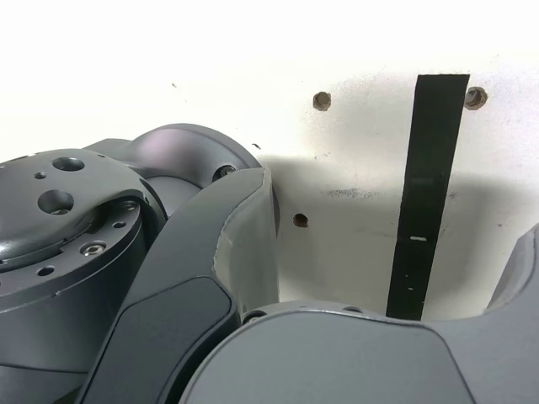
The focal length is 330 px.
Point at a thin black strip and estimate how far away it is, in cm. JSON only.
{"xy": [439, 101], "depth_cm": 14.1}
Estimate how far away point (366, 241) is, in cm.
18.1
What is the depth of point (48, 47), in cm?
18.0
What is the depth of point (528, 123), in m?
0.136
